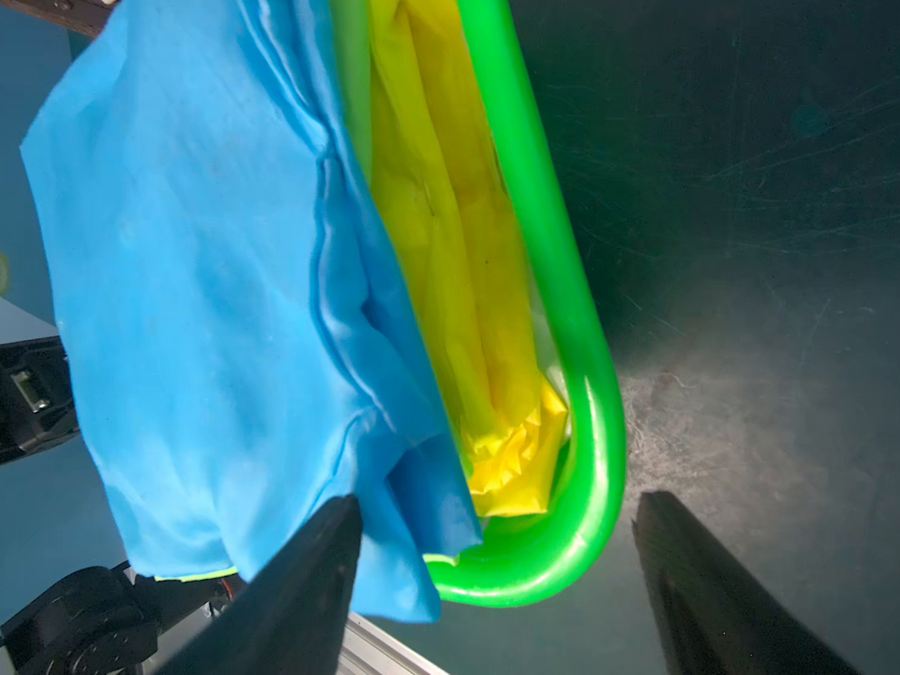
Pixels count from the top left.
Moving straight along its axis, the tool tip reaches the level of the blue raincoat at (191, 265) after 5.6 cm.
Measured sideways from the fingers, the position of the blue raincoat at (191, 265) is 9.4 cm left.
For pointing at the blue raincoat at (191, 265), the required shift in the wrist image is up.
